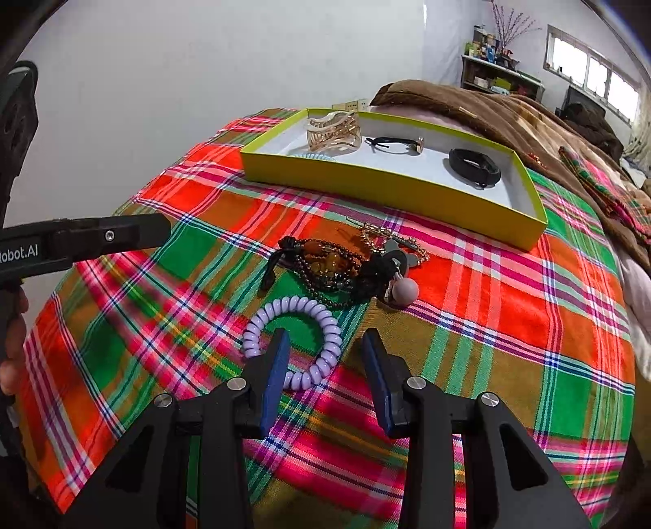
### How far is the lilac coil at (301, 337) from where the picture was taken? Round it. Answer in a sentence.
From where the picture was taken, the lilac coil at (301, 337) is about 5 inches away.

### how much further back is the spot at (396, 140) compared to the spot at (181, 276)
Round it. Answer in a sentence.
The additional distance from the camera to the spot at (396, 140), beyond the spot at (181, 276), is 4 inches.

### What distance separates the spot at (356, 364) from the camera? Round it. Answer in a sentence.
In camera coordinates, the spot at (356, 364) has a depth of 5 inches.

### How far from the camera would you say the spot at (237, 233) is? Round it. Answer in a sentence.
The distance between the camera and the spot at (237, 233) comes out to 7 inches.

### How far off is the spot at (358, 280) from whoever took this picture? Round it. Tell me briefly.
The spot at (358, 280) is at a depth of 5 inches.

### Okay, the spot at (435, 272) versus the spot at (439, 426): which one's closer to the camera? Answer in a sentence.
In the depth comparison of the spot at (435, 272) and the spot at (439, 426), the closer one is the spot at (439, 426).

